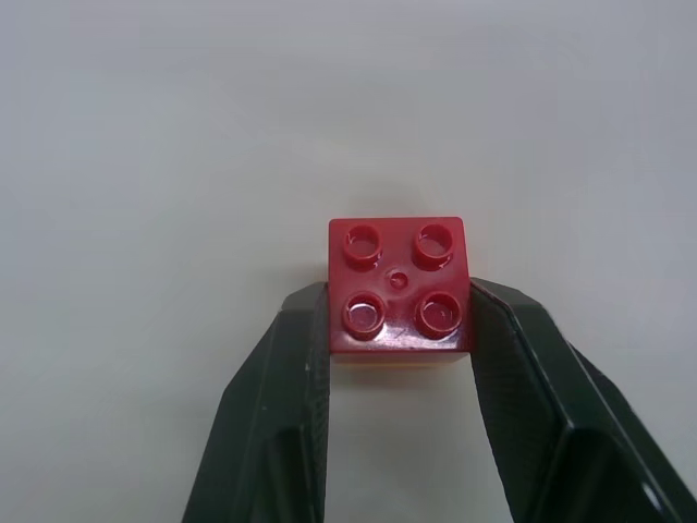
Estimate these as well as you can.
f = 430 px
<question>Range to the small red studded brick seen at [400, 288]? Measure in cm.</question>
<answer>9.6 cm</answer>
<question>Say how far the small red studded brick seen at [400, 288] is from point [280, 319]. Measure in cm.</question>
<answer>3.1 cm</answer>
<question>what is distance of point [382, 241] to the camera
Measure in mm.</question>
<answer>98 mm</answer>
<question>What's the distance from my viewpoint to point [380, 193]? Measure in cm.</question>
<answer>12.5 cm</answer>
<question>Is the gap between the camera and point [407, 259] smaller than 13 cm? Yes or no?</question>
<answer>yes</answer>
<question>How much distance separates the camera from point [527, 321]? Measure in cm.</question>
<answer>7.2 cm</answer>
